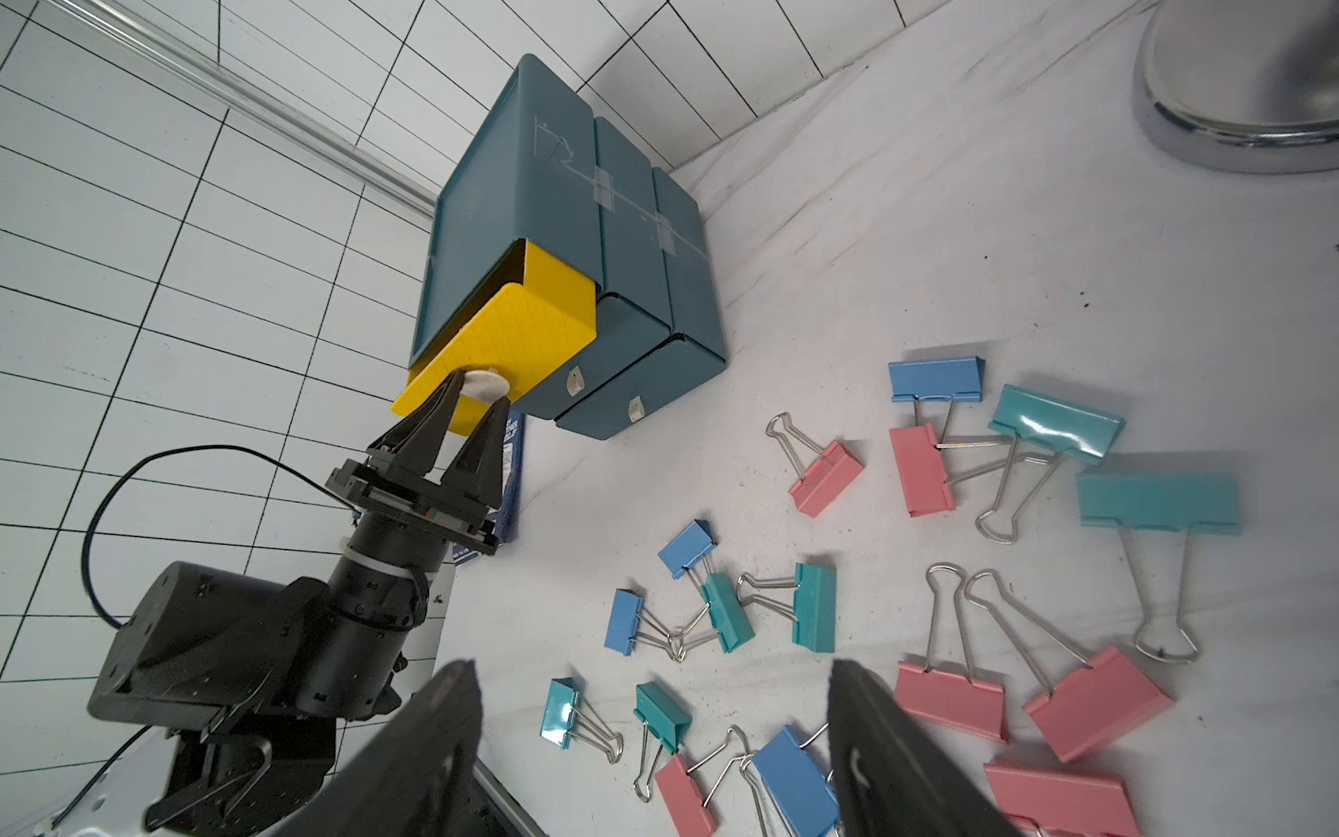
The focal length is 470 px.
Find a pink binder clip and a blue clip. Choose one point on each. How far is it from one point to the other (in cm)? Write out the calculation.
Pink binder clip: pixel (1085, 710), depth ≈ 21.5 cm
Blue clip: pixel (690, 545), depth ≈ 40.5 cm
Gap across the image ≈ 16.8 cm
Depth gap = 40.5 − 21.5 = 19.0 cm
Straight-line distance = √(gap across the image² + depth gap²) = √(16.8² + 19.0²) = 25.4 cm
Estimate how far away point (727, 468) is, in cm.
41.3
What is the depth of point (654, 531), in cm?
45.7
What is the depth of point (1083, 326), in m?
0.26
